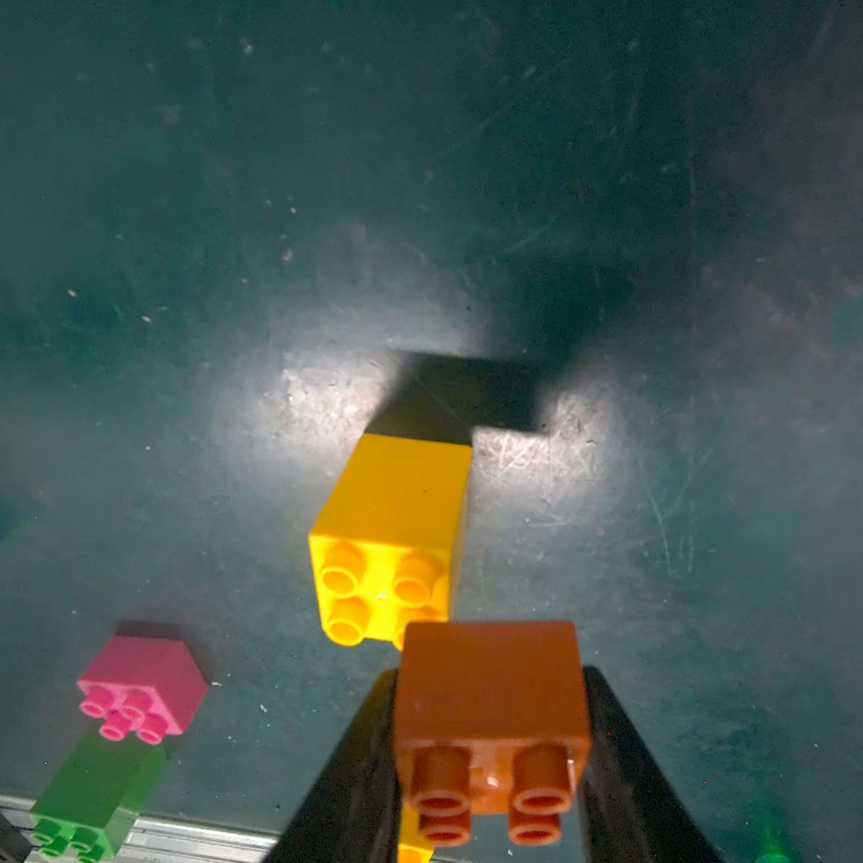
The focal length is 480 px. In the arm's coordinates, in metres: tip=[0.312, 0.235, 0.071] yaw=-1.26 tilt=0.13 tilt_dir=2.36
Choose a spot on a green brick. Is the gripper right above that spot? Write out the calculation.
Green brick: at (85, 813)
Going straight down, the gripper lands at: (476, 701)
Offset right in the image: about -0.174 m
Offset up in the image: about -0.151 m
Image right, in the arm's axes = (cos(yaw), sin(yaw)) = (cos(-1.26), sin(-1.26)) = (0.306, -0.952)
Image up, in the arm's axes = (-sin(yaw), cos(yaw)) = (0.952, 0.306)
Move = offset right * image right + offset up * image up = -0.174 * (0.306, -0.952) + (-0.151) * (0.952, 0.306) = (-0.197, 0.119) m
Goal = tip + move = (0.312, 0.235) + (-0.197, 0.119) = (0.115, 0.354) m
Length of the move = sqrt((-0.197)^2 + 0.119^2) = 0.230 m
Lined up (within 0.02 m)? 0.230 >= 0.02, so no
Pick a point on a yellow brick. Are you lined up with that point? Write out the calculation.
Yellow brick: at (387, 537)
Going straight down, the gripper lands at: (476, 701)
Offset right in the image: about -0.023 m
Offset up in the image: about 0.018 m
Image right, in the arm's axes = (cos(yaw), sin(yaw)) = (cos(-1.26), sin(-1.26)) = (0.306, -0.952)
Image up, in the arm's axes = (-sin(yaw), cos(yaw)) = (0.952, 0.306)
Move = offset right * image right + offset up * image up = -0.023 * (0.306, -0.952) + 0.018 * (0.952, 0.306) = (0.010, 0.027) m
Goal = tip + move = (0.312, 0.235) + (0.010, 0.027) = (0.322, 0.262) m
Length of the move = sqrt(0.010^2 + 0.027^2) = 0.029 m
Lined up (within 0.02 m)? 0.029 >= 0.02, so no
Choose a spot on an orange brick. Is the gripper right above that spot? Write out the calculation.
Orange brick: at (492, 720)
Going straight down, the gripper lands at: (476, 701)
Offset right in the image: about 0.005 m
Offset up in the image: about 0.021 m, ignoring height (the point only appears below the landing spot because of the viewpoint)
Image right, in the arm's axes = (cos(yaw), sin(yaw)) = (cos(-1.26), sin(-1.26)) = (0.306, -0.952)
Image up, in the arm's axes = (-sin(yaw), cos(yaw)) = (0.952, 0.306)
Move = offset right * image right + offset up * image up = 0.005 * (0.306, -0.952) + 0.021 * (0.952, 0.306) = (0.022, 0.002) m
Goal = tip + move = (0.312, 0.235) + (0.022, 0.002) = (0.334, 0.237) m
Length of the move = sqrt(0.022^2 + 0.002^2) = 0.022 m
Lined up (within 0.02 m)? 0.022 >= 0.02, so no
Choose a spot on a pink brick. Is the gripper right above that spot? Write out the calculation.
Pink brick: at (142, 685)
Going straight down, the gripper lands at: (476, 701)
Offset right in the image: about -0.134 m
Offset up in the image: about -0.082 m, ignoring height (the point only appears above the landing spot because of the viewpoint)
Image right, in the arm's axes = (cos(yaw), sin(yaw)) = (cos(-1.26), sin(-1.26)) = (0.306, -0.952)
Image up, in the arm's axes = (-sin(yaw), cos(yaw)) = (0.952, 0.306)
Move = offset right * image right + offset up * image up = -0.134 * (0.306, -0.952) + (-0.082) * (0.952, 0.306) = (-0.119, 0.102) m
Goal = tip + move = (0.312, 0.235) + (-0.119, 0.102) = (0.193, 0.337) m
Length of the move = sqrt((-0.119)^2 + 0.102^2) = 0.157 m
Lined up (within 0.02 m)? 0.157 >= 0.02, so no
